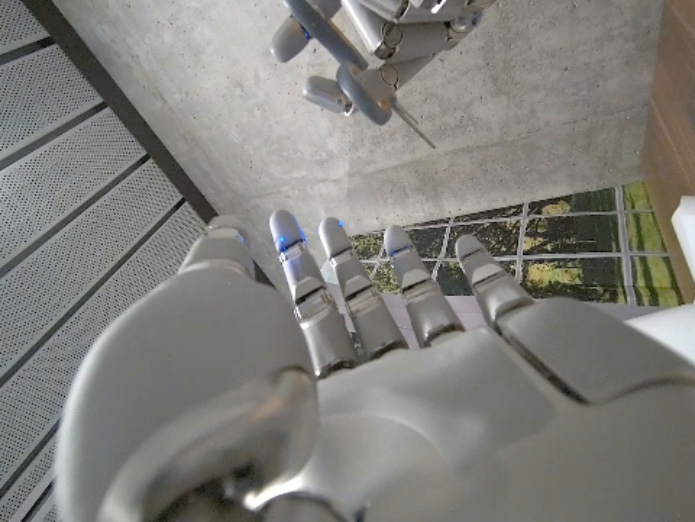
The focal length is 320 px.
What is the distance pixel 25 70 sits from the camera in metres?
1.03

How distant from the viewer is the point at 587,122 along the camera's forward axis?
30.23 inches

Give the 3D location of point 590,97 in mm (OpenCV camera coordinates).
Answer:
(551, -340, 734)

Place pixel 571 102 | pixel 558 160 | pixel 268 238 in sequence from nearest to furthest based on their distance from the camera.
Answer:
pixel 571 102, pixel 558 160, pixel 268 238

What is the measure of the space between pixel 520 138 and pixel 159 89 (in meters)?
1.19

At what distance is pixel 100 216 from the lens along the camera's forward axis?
1.16 meters

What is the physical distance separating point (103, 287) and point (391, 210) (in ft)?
3.48

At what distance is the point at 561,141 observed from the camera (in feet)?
2.67

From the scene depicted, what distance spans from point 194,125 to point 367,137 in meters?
0.67

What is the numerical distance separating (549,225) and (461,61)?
1.408 feet

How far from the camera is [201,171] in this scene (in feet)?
4.49

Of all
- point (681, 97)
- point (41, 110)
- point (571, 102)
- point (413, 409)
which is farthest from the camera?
point (41, 110)

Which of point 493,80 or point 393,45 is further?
point 493,80

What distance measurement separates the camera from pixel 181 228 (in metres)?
1.40

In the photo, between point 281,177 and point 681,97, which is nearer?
point 681,97

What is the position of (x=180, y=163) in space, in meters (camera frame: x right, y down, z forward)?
(-0.707, -0.378, 1.376)

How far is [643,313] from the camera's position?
1.902ft

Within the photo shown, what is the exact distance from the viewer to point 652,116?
67.9 centimetres

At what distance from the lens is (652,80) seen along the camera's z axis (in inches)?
26.37

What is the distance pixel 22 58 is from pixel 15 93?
109 millimetres

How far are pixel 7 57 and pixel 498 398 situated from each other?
5.047ft

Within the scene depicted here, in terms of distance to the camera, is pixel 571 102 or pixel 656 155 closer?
pixel 656 155

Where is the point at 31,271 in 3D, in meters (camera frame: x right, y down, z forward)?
(-0.980, 0.032, 1.006)
